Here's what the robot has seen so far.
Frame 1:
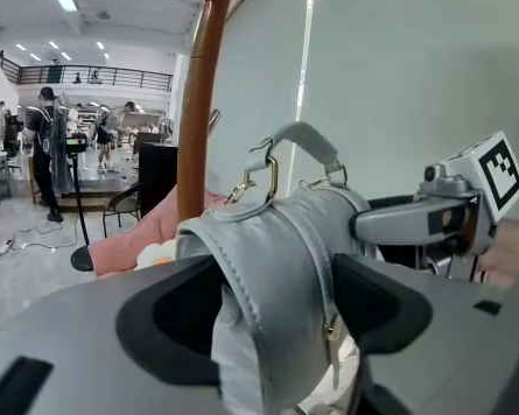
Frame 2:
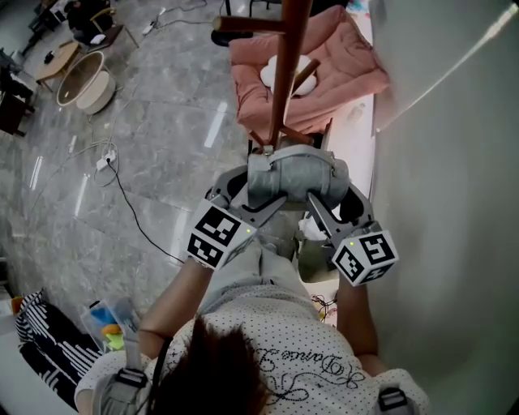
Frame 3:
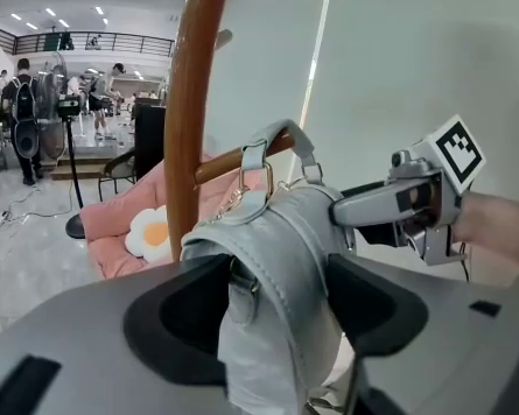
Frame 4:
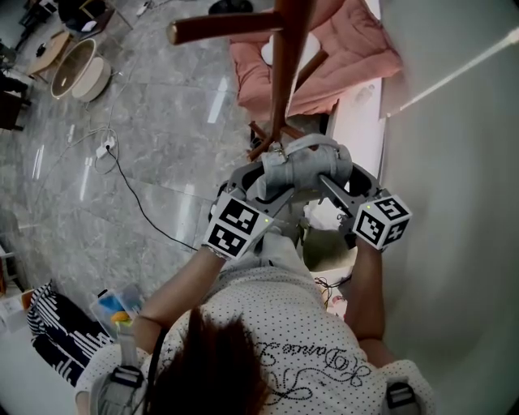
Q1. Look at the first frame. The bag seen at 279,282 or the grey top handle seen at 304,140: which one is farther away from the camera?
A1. grey top handle

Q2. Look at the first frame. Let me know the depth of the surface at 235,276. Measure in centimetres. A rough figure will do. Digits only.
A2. 8

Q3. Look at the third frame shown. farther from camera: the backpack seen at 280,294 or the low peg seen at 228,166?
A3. low peg

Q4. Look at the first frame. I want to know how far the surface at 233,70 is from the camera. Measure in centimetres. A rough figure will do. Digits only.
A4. 117

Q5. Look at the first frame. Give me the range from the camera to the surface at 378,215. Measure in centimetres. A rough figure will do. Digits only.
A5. 12

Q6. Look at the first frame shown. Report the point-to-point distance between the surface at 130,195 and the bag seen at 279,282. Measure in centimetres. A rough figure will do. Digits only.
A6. 182

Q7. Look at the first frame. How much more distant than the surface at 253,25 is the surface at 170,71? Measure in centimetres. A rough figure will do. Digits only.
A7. 410

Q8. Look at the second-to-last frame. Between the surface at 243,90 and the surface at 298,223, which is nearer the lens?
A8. surface at 298,223

